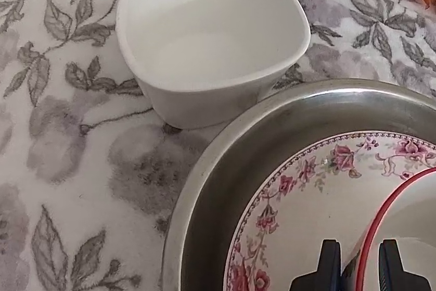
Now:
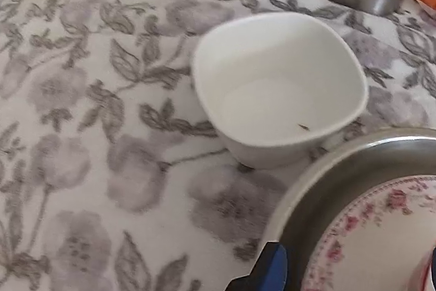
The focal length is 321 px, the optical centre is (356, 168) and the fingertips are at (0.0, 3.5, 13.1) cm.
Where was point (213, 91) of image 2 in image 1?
[142, 44]
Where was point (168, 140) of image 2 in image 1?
[92, 101]
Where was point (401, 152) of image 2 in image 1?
[348, 105]
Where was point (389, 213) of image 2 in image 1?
[334, 175]
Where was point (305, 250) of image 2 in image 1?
[230, 217]
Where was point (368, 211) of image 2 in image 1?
[307, 171]
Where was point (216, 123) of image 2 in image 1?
[136, 72]
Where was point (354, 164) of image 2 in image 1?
[291, 117]
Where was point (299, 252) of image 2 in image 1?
[224, 220]
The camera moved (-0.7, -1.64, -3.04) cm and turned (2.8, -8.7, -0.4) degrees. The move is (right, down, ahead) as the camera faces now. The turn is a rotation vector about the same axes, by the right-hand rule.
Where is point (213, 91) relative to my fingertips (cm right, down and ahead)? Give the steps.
Same point in image 1: (142, 44)
Lens distortion: too large to triangulate
Estimated depth ≈ 22.0 cm
Right of the camera ≈ -10.8 cm
Down from the camera ≈ -5.7 cm
From the fingertips = (right, down, depth) - fingertips = (-10.8, -5.7, 22.0) - (0.0, 3.5, 13.1) = (-10.8, -9.2, 8.9) cm
Between the fingers? no
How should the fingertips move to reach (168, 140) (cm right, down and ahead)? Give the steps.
Same point in image 1: (92, 101)
Lens distortion: too large to triangulate
Estimated depth ≈ 21.0 cm
Right of the camera ≈ -14.1 cm
Down from the camera ≈ -2.0 cm
From the fingertips = (right, down, depth) - fingertips = (-14.1, -2.0, 21.0) - (0.0, 3.5, 13.1) = (-14.1, -5.5, 7.9) cm
Between the fingers? no
